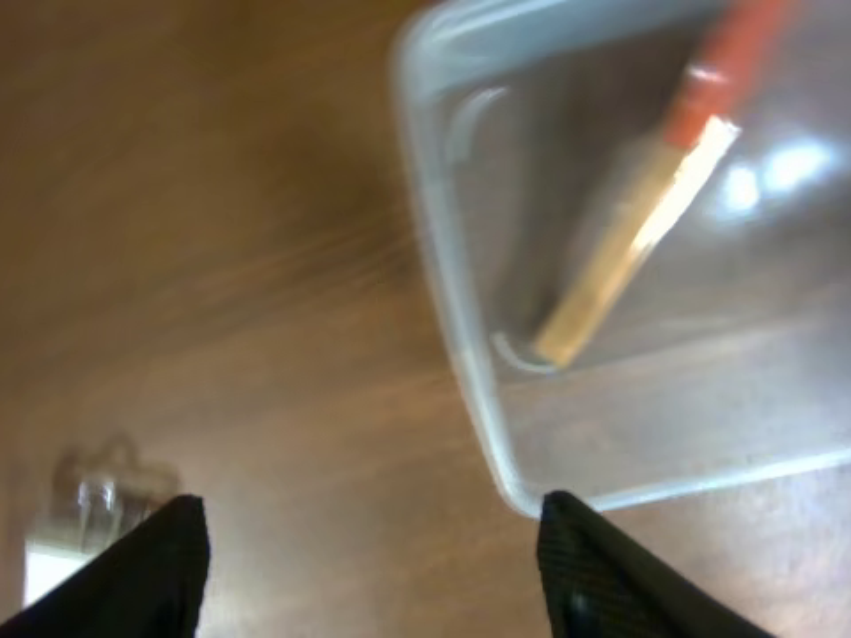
[request] How far are you from the container seen at x=756, y=373? Measure from the fingertips. (in cm) Just the number.
[reply] 28.9
